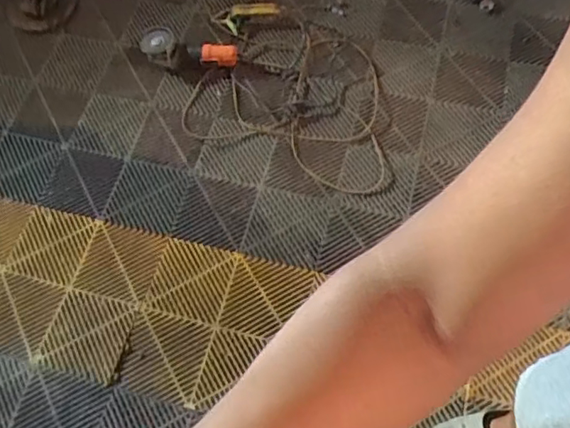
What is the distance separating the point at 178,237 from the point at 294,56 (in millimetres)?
655

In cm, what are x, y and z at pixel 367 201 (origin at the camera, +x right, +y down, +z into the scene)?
(21.4, -3.2, 147.7)

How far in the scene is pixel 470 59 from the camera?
5.366ft

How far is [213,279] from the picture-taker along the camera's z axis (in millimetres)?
1420

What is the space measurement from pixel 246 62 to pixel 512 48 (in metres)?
0.78

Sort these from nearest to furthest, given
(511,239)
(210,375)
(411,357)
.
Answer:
(511,239)
(411,357)
(210,375)

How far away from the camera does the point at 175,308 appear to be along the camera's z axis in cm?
138.0

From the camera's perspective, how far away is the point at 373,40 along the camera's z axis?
1690 millimetres

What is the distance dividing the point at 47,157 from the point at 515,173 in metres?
1.56

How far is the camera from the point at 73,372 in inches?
52.18

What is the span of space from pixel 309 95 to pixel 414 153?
13.34 inches

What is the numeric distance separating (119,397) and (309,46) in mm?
1110

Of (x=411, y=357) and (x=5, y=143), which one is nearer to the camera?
(x=411, y=357)

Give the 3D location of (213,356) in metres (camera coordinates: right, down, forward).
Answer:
(-0.168, 0.333, 1.321)

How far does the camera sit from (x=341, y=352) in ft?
1.03

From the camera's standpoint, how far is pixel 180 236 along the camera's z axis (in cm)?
146.5

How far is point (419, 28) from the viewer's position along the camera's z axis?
5.496ft

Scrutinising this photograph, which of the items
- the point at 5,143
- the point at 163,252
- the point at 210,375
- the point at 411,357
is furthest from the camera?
the point at 5,143

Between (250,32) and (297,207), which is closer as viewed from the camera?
(297,207)

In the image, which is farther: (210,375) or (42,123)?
(42,123)

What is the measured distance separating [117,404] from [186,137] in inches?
28.56

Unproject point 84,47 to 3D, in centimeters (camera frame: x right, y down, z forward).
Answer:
(-63.6, -52.9, 178.9)

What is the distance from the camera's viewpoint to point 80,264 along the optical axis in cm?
145.0
